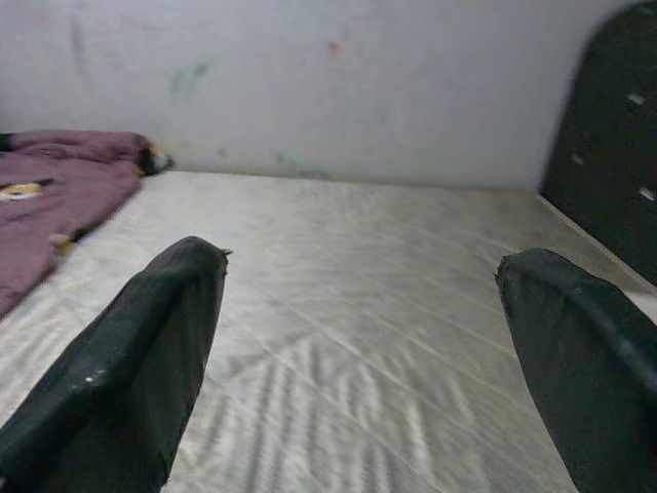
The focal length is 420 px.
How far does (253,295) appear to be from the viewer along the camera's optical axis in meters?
0.787

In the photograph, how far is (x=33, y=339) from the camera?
2.156ft

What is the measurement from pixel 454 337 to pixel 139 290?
71.4cm

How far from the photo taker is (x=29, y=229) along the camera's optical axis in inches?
35.49

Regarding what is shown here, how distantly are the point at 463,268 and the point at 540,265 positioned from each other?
879 mm

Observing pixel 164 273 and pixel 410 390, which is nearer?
pixel 164 273

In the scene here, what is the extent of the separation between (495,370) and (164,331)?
0.684 m

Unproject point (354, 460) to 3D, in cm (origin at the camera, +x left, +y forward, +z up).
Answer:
(-3.2, 50.6, -26.2)

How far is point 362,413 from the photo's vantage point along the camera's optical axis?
56.8 centimetres

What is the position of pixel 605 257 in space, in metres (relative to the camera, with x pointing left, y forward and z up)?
(-0.667, 1.010, -0.034)

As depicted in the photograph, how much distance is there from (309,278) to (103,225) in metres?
0.530

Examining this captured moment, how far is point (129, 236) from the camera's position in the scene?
3.142 ft

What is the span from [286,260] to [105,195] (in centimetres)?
53.4

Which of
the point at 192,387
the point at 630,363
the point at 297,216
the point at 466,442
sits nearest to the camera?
the point at 630,363

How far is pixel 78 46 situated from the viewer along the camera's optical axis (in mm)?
1220

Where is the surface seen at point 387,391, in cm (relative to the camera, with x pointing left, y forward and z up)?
(-8.5, 60.4, -21.4)

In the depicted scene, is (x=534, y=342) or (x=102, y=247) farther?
(x=102, y=247)

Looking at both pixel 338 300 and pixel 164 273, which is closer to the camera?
pixel 164 273

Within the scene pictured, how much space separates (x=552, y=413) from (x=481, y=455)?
521 millimetres

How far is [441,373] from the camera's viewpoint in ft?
2.117

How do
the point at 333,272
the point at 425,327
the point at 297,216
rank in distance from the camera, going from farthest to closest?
1. the point at 297,216
2. the point at 333,272
3. the point at 425,327

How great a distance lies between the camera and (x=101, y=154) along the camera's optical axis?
1.232 metres

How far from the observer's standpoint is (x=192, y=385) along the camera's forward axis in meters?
0.084
